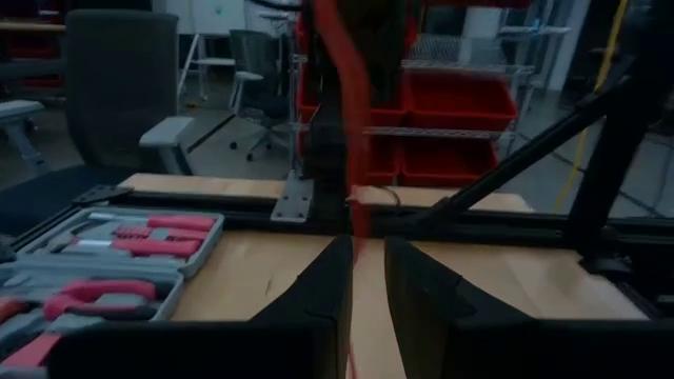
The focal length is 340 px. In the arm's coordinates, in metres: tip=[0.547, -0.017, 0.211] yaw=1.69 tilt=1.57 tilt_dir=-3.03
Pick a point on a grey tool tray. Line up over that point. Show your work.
Grey tool tray: pixel (106, 256)
Where the gripper would land: below the image
Gap right in the image ≈ -0.272 m
Gap up in the image ≈ 0.247 m
Image right, in the arm's axes = (cos(yaw), sin(yaw)) = (cos(1.69), sin(1.69)) = (-0.119, 0.993)
Image up, in the arm's axes = (-sin(yaw), cos(yaw)) = (-0.993, -0.119)
Move = gap right · image right + gap up · image up = -0.272 · (-0.119, 0.993) + 0.247 · (-0.993, -0.119) = (-0.213, -0.299) m
Target = tip + move = (0.547, -0.017) + (-0.213, -0.299) = (0.334, -0.316) m
Length of the move = √((-0.213)² + (-0.299)²) = 0.367 m
Already lined up (within 0.02 m)? 0.367 ≥ 0.02, so no
